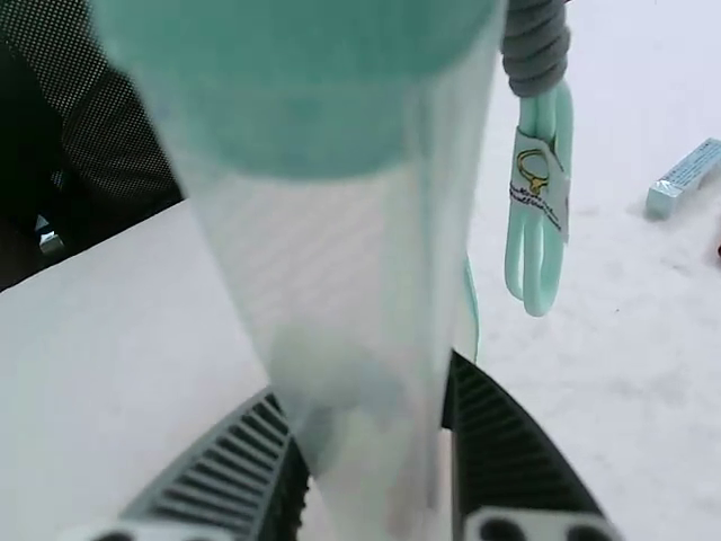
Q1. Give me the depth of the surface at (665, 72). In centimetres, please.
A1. Approx. 32.7cm.

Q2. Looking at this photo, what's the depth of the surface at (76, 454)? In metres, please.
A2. Approx. 0.299m.

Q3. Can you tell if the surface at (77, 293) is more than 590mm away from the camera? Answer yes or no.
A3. No.

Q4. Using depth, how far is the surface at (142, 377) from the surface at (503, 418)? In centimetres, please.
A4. Approx. 27.7cm.

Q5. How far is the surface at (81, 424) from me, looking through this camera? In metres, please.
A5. Approx. 0.313m.

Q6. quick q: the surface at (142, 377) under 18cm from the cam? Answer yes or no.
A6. No.

